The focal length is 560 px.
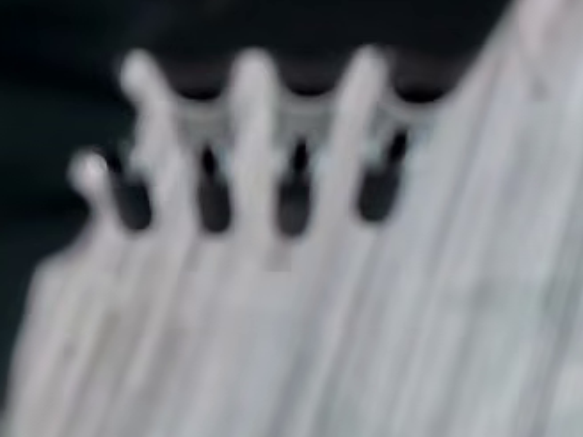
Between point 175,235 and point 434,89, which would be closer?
point 434,89

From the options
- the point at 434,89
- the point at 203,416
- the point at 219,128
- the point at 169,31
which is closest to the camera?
the point at 169,31

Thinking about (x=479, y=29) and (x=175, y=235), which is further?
(x=175, y=235)

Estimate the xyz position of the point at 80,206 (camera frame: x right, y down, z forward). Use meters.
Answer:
(-0.031, -0.002, 0.084)

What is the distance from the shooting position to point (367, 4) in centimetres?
8.4

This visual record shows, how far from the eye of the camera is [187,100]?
129 mm

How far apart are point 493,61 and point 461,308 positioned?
307 mm

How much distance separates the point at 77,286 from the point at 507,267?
522 millimetres

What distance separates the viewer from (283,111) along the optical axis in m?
0.13

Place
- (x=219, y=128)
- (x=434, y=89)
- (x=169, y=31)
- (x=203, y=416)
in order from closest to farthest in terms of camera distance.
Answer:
(x=169, y=31), (x=434, y=89), (x=219, y=128), (x=203, y=416)

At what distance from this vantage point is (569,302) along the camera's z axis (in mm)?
606

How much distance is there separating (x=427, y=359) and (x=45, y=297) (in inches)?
19.16

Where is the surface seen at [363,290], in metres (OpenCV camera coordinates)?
(0.083, 0.083, 0.647)

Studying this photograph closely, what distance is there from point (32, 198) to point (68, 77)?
0.02 meters

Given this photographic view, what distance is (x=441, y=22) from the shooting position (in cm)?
8.9

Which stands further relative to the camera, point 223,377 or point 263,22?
point 223,377

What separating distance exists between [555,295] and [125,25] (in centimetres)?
62.8

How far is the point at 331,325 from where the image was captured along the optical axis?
63.6 centimetres

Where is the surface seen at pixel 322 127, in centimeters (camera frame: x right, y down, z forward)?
(0.7, -2.1, 14.0)

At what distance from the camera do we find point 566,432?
1.816 feet

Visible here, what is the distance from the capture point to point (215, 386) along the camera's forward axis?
0.63 meters

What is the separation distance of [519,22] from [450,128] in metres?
0.16

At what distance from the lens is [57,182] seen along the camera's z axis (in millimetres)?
77
